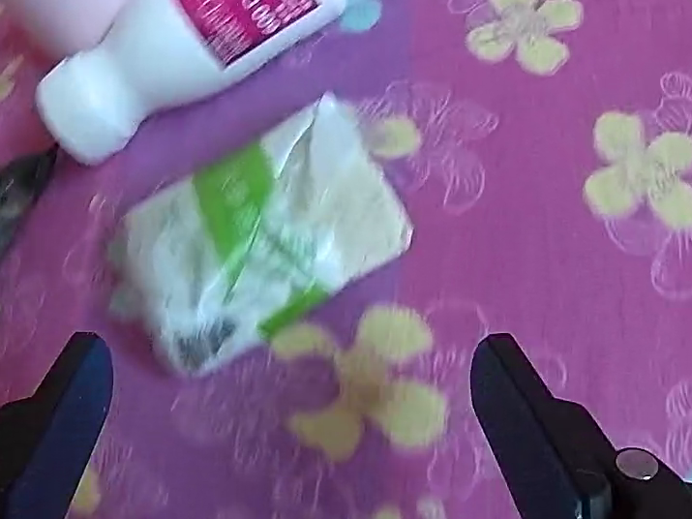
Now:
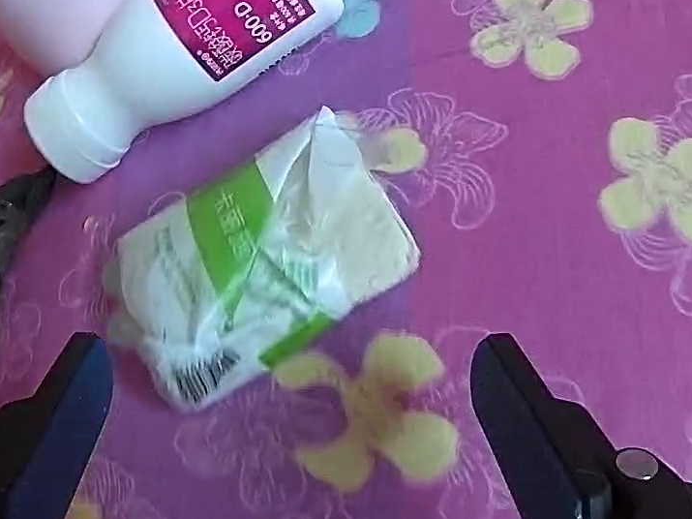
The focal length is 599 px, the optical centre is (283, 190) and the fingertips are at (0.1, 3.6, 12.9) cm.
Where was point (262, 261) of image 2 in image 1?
[263, 236]
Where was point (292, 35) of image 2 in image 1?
[297, 27]
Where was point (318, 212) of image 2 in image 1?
[318, 190]
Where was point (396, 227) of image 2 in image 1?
[391, 206]
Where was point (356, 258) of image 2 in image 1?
[353, 234]
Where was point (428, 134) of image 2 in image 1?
[423, 122]
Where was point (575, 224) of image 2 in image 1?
[563, 217]
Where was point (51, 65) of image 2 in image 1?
[65, 49]
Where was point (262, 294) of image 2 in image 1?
[262, 267]
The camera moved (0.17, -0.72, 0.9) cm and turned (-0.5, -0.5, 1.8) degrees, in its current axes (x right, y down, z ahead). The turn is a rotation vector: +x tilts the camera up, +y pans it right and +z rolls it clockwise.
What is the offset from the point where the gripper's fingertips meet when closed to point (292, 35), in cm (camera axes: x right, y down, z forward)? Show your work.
In image 1: (297, 27)
Lens distortion: too large to triangulate
Depth ~ 17.9 cm
Right of the camera ~ 0.3 cm
Down from the camera ~ -4.8 cm
From the fingertips = (right, down, depth) - fingertips = (0.3, -4.8, 17.9) - (0.1, 3.6, 12.9) = (0.2, -8.4, 5.0) cm
Between the fingers? no
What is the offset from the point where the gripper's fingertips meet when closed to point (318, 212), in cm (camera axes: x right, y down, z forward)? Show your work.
In image 1: (318, 190)
Lens distortion: small
Without the rotation = (318, 190) rotated by (0.5, 0.5, -1.8) degrees = (323, 184)
Parallax in y = 184 - 212 = -28 px
Pixels from centre = 184 - 190 = -6 px
Depth = (focal length * move down - pixels from centre * move ahead) / parallax = (599 * (-0.72) - (-6) * 0.9) / (-28) = (-431.28 - (-5.4)) / (-28) = -425.88 / (-28) = 15.2 cm
Right of the camera = (x - centre x) * depth / focal length = (318 - 283) * 15.2 / 599 = 0.9 cm
Down from the camera = (y - centre y) * depth / focal length = (212 - 190) * 15.2 / 599 = 0.6 cm
From the fingertips = (right, down, depth) - fingertips = (0.9, 0.6, 15.2) - (0.1, 3.6, 12.9) = (0.8, -3.0, 2.3) cm
Between the fingers? no
